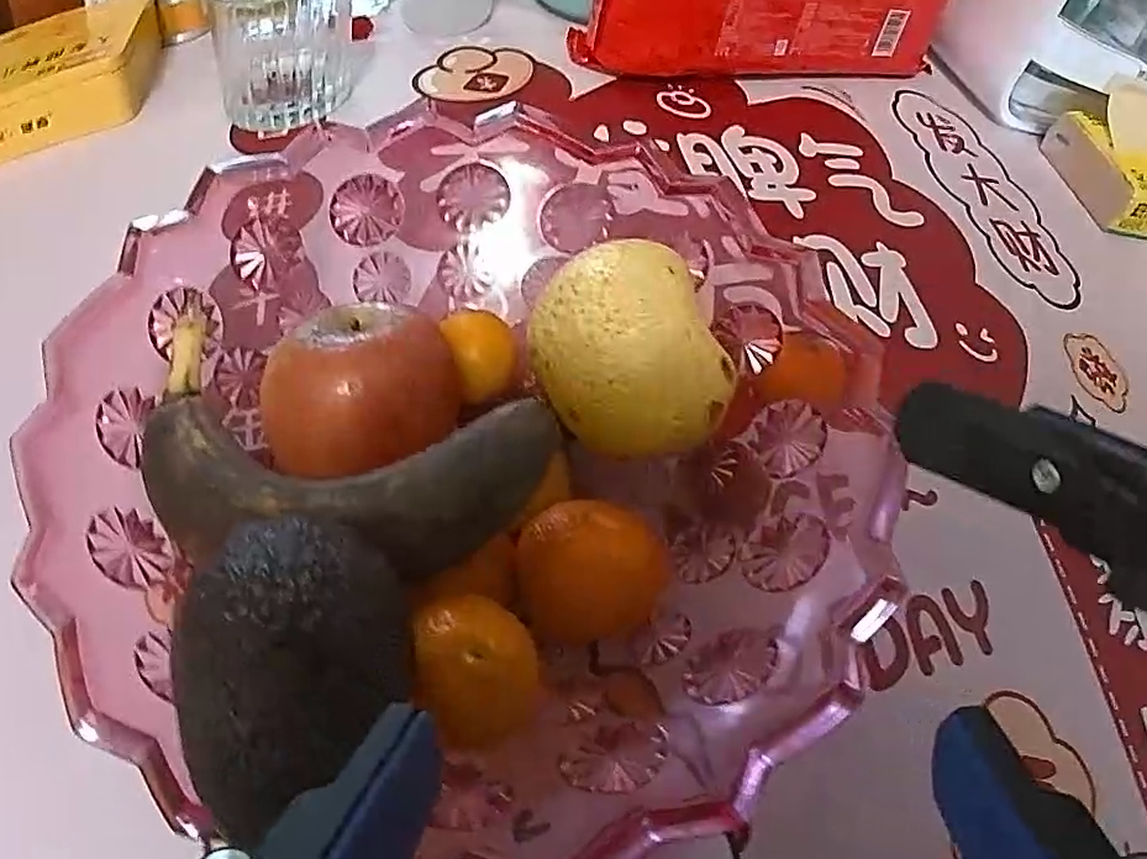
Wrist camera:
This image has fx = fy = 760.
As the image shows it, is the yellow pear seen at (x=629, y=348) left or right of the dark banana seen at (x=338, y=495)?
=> Right
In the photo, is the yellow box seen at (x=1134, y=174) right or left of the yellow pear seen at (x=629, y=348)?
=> Right
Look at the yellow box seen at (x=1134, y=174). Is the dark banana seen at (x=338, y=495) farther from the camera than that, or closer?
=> Closer
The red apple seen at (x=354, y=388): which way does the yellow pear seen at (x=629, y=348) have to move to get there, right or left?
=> Left
